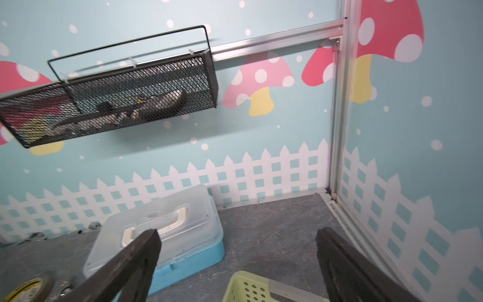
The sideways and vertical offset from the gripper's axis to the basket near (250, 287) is 2.1 cm to the right and 24.7 cm down.
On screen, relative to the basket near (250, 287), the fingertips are higher.
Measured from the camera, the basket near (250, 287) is 29.2 cm away.
